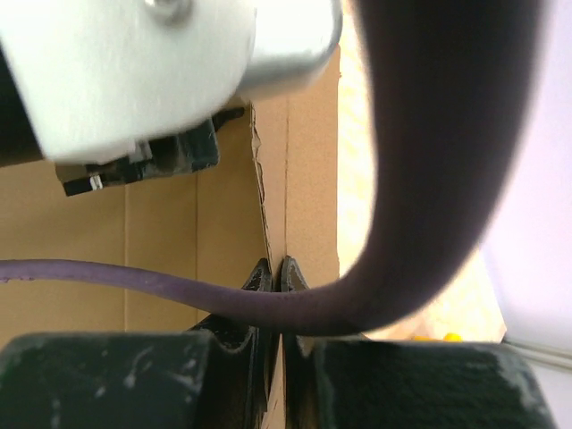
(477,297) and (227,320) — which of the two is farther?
(477,297)

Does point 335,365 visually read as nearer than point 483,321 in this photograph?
Yes

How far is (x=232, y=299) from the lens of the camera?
0.086 metres

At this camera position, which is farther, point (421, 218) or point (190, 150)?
point (190, 150)

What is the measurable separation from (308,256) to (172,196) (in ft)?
0.605

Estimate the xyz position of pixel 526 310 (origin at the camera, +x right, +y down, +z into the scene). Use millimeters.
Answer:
(460, 178, 661)

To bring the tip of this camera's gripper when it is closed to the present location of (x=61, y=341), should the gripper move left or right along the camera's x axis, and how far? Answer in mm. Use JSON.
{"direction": "left", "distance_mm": 18}

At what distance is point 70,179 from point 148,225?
0.143 metres

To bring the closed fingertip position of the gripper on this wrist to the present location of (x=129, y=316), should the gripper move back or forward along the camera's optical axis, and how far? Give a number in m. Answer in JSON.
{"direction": "forward", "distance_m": 0.122}

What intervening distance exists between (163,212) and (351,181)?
9.28 inches

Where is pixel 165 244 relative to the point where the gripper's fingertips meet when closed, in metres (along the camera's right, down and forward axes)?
(-0.096, 0.002, 0.143)

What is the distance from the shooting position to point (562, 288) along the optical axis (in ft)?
1.925

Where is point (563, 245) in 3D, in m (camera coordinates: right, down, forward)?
(0.437, 0.044, 0.544)

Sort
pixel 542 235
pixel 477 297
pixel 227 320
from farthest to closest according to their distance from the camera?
pixel 477 297, pixel 542 235, pixel 227 320

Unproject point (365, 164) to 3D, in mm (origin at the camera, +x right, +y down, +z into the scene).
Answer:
(103, -69, 451)

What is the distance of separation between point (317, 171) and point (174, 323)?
20.3 cm

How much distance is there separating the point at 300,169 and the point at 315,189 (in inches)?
0.46

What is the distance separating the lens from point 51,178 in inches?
9.68

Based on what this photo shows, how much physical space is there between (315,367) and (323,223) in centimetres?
11.9

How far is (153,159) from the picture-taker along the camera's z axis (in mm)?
119

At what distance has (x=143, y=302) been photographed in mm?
278

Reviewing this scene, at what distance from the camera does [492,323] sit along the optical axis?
0.661m

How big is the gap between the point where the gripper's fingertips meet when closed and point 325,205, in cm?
3.5

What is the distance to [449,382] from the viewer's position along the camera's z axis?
0.031 m

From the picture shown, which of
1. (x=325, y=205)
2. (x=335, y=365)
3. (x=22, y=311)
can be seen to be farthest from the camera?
(x=22, y=311)

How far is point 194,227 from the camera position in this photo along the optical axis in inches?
12.02

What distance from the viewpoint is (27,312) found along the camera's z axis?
0.235 m
